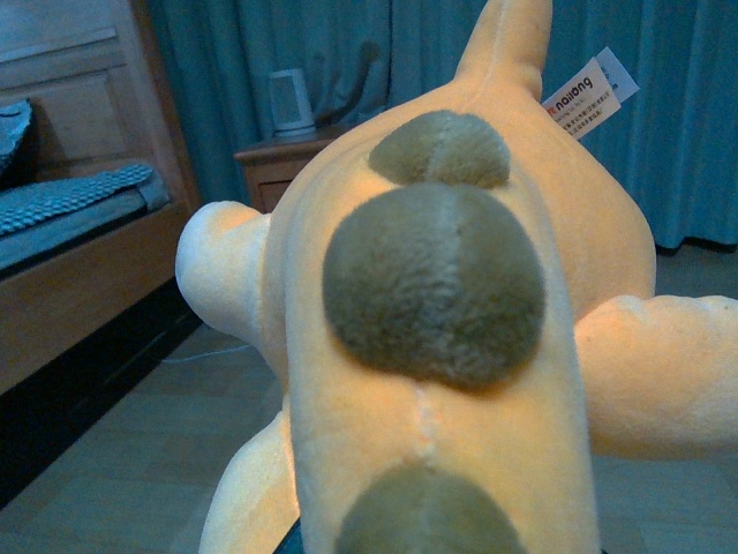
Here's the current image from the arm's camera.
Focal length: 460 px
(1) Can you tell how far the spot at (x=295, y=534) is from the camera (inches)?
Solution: I'd estimate 2.3 inches.
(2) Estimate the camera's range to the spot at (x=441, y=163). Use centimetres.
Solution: 6.1 centimetres, roughly.
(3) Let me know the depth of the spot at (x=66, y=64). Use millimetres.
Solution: Estimated at 1074 millimetres.
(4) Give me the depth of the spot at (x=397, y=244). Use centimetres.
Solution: It's about 5.5 centimetres away.
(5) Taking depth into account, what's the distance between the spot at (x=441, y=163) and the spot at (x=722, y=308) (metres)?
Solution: ~0.090 metres
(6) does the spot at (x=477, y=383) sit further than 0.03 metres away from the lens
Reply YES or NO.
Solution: YES
